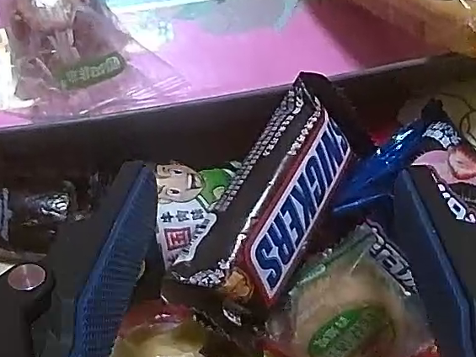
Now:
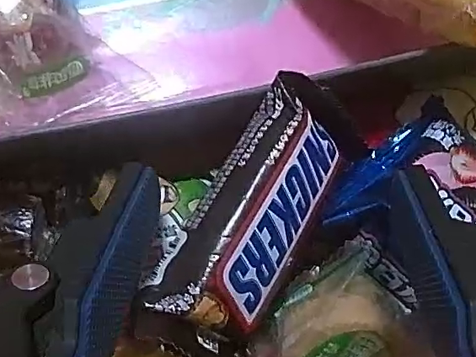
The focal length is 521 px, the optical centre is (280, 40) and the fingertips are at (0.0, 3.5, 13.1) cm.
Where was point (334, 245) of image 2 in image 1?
[343, 230]
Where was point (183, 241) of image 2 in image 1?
[212, 222]
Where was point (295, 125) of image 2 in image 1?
[314, 121]
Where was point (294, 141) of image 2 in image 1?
[313, 134]
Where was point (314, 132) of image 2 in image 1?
[330, 128]
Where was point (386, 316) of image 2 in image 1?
[389, 296]
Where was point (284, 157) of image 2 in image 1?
[304, 149]
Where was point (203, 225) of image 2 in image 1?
[231, 208]
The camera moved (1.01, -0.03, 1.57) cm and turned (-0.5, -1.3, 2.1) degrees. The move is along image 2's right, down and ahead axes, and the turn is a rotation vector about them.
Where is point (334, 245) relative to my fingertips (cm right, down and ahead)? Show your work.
Match in image 1: (343, 230)
Lens distortion: large, but it has little effect on this depth
Corrected for the turn = (343, 230) rotated by (0.5, 1.3, -2.1) degrees = (362, 223)
Disparity in x = 362 - 334 = 28 px
Pixels from centre = 362 - 280 = 82 px
Depth = (focal length * move right - pixels from centre * move ahead) / disparity = (521 * 1.01 - 82 * 1.57) / 28 = (526.21 - 128.74) / 28 = 397.47 / 28 = 14.2 cm
Right of the camera: about 1.5 cm
Down from the camera: about 5.9 cm
Offset = (right, down, depth) - fingertips = (1.5, 5.9, 14.2) - (0.0, 3.5, 13.1) = (1.5, 2.4, 1.1) cm
Would the fingertips close on that exact spot? no
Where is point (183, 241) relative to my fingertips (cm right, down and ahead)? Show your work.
Match in image 1: (212, 222)
Lens distortion: large, but it has little effect on this depth
Corrected for the turn = (212, 222) rotated by (0.5, 1.3, -2.1) degrees = (231, 219)
Disparity in x = 231 - 183 = 48 px
Pixels from centre = 231 - 280 = -49 px
Depth = (focal length * move right - pixels from centre * move ahead) / disparity = (521 * 1.01 - (-49) * 1.57) / 48 = (526.21 - (-76.93)) / 48 = 603.14 / 48 = 12.6 cm
Right of the camera: about -2.5 cm
Down from the camera: about 5.2 cm
Offset = (right, down, depth) - fingertips = (-2.5, 5.2, 12.6) - (0.0, 3.5, 13.1) = (-2.5, 1.7, -0.5) cm
Would the fingertips close on that exact spot? maybe
